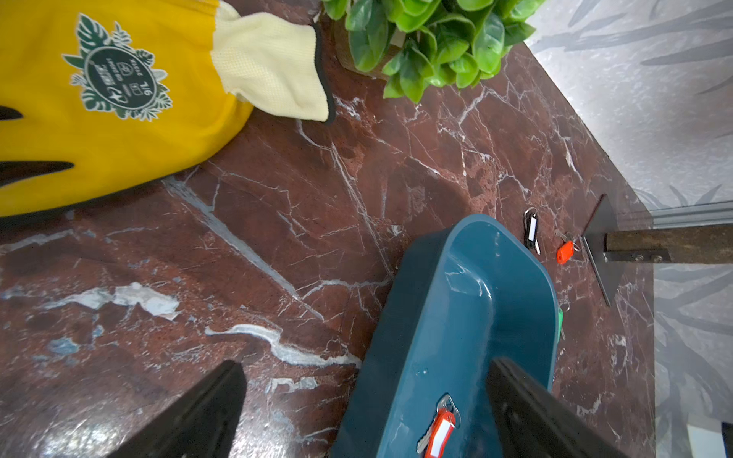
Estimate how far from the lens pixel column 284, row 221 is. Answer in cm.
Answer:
19.0 cm
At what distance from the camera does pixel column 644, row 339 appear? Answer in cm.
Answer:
54.5 cm
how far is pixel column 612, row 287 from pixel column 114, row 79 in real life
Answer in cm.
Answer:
70.2 cm
